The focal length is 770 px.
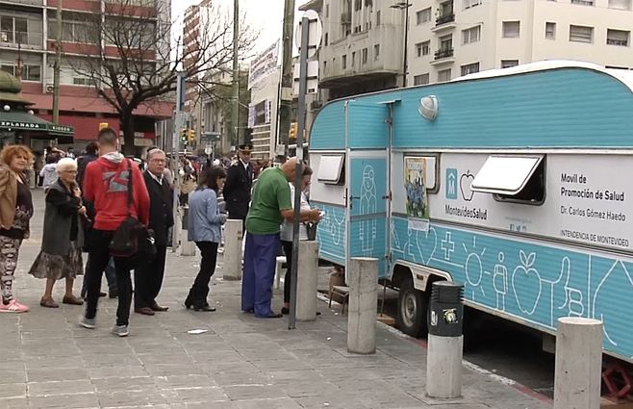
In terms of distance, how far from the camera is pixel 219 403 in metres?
5.74

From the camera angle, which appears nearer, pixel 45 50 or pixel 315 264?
pixel 315 264

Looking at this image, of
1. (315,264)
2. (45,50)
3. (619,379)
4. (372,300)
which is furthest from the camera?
(45,50)

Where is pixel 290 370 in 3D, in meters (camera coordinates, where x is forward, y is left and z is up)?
(6.73, 0.23, -1.45)

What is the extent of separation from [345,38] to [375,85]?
6390mm

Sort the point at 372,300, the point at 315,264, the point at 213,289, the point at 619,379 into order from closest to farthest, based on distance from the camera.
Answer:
1. the point at 619,379
2. the point at 372,300
3. the point at 315,264
4. the point at 213,289

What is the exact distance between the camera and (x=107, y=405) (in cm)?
558

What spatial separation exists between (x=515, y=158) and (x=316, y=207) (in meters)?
4.39

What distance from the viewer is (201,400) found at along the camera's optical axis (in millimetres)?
5789

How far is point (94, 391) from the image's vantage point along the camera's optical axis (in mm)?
5922

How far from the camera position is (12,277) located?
8.73 metres

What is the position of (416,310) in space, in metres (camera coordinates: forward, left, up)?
(8.54, -1.10, -1.17)

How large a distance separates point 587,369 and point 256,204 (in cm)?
463

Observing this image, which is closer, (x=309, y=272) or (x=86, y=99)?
(x=309, y=272)

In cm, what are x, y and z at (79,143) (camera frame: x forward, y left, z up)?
(5734, 1760, 450)

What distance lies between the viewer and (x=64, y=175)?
8695 millimetres

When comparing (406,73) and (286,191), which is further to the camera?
(406,73)

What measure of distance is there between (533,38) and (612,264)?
44.8 m

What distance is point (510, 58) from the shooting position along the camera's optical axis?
48.2 meters

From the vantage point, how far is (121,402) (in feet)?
18.6

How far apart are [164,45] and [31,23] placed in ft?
66.4

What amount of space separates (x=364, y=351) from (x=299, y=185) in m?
1.90

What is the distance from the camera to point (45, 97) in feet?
184
